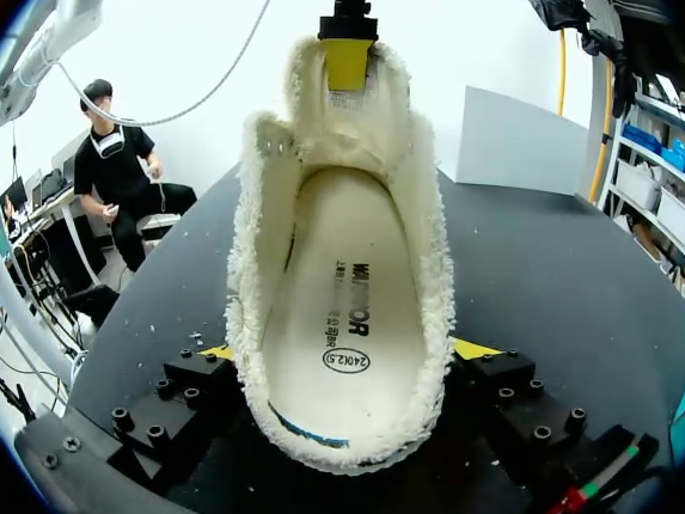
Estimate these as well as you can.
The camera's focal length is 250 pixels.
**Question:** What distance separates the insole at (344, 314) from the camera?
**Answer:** Roughly 10.1 centimeters from the viewpoint.

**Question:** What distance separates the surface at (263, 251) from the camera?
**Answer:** Roughly 9.2 centimeters from the viewpoint.

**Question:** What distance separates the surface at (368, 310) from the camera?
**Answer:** Roughly 10.2 centimeters from the viewpoint.

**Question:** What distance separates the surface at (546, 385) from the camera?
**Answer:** Roughly 8.8 centimeters from the viewpoint.

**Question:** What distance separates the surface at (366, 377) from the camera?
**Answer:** Roughly 8.0 centimeters from the viewpoint.

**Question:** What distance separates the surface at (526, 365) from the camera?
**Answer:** Roughly 6.2 centimeters from the viewpoint.

